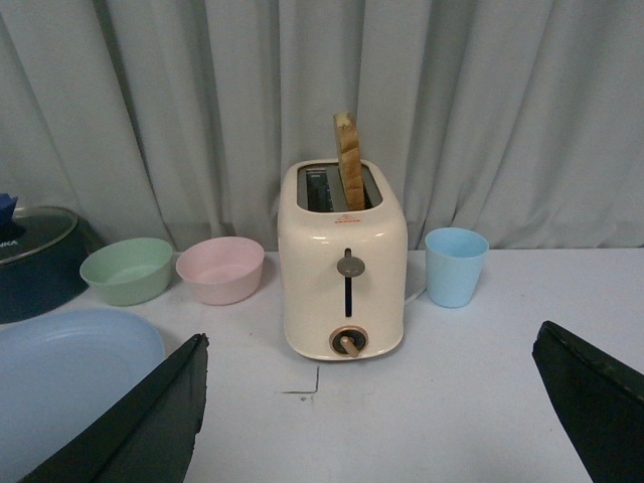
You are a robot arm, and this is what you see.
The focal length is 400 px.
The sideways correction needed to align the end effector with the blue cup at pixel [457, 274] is 153 mm to the right.
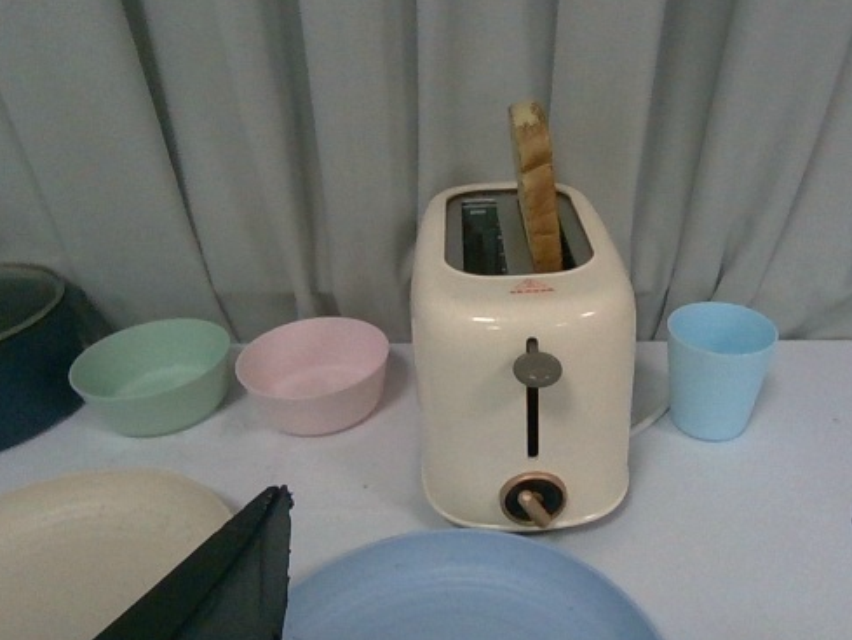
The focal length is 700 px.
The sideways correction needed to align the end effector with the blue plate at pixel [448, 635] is 31 mm to the left.
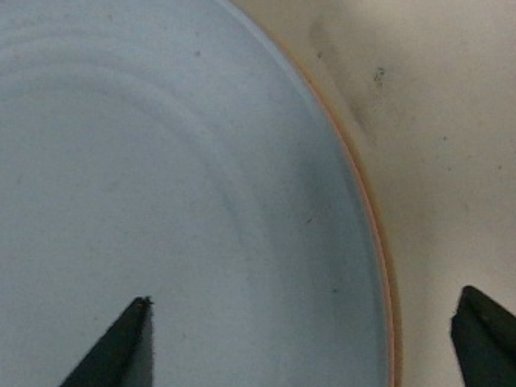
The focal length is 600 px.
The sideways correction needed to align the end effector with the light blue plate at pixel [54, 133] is 68 mm to the left.
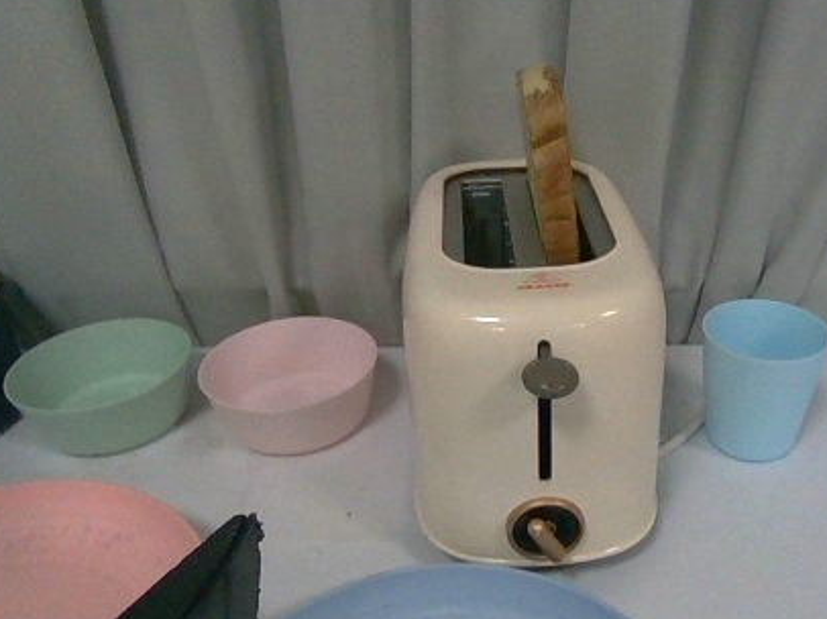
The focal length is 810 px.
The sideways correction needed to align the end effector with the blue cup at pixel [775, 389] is 157 mm to the right.
